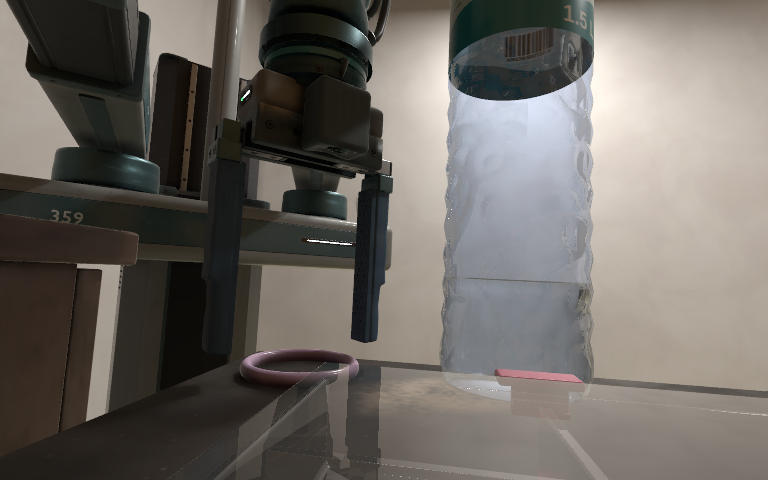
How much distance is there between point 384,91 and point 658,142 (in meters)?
1.571

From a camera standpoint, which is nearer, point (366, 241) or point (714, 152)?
point (366, 241)

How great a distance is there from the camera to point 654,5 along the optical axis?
2.199 metres

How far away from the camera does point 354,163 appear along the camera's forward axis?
23.5cm

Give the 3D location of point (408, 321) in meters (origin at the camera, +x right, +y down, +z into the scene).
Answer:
(0.141, 0.469, 2.229)

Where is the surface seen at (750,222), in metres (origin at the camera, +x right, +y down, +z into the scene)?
(1.915, -0.091, 2.025)

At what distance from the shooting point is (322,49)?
0.696ft

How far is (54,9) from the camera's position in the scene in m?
0.267

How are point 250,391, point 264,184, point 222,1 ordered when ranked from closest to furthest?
1. point 250,391
2. point 222,1
3. point 264,184

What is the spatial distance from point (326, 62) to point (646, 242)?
7.779 ft

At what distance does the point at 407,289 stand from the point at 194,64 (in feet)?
5.509

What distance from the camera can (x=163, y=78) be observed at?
77.8cm

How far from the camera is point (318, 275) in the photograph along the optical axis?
2331 mm

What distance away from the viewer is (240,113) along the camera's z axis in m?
0.224

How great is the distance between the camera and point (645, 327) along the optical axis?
2049 millimetres

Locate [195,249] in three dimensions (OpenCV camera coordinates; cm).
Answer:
(-27.0, 1.4, 55.5)

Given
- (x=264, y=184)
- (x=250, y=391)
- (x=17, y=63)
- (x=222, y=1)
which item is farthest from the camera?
(x=264, y=184)

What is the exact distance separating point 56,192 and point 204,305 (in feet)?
1.193

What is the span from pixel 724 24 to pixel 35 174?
10.542 feet

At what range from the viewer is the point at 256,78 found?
0.204 meters

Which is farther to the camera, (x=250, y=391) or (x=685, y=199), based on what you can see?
(x=685, y=199)

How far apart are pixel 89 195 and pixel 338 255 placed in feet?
1.195

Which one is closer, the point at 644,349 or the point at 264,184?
the point at 644,349
